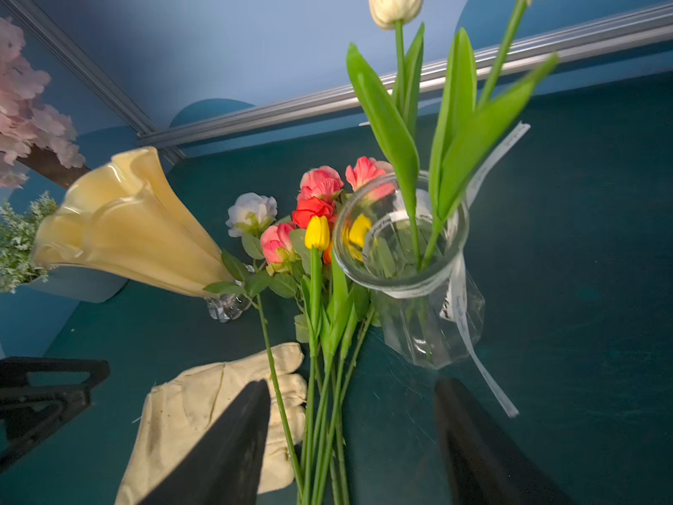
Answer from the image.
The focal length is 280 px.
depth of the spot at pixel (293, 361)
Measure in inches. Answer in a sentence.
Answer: The spot at pixel (293, 361) sits 14.8 in from the camera.
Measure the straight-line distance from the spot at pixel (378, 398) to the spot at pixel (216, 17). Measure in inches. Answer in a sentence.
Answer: The distance from the spot at pixel (378, 398) to the spot at pixel (216, 17) is 24.5 in.
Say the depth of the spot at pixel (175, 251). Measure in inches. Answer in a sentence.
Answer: Along the camera's viewing axis, the spot at pixel (175, 251) is 13.2 in out.
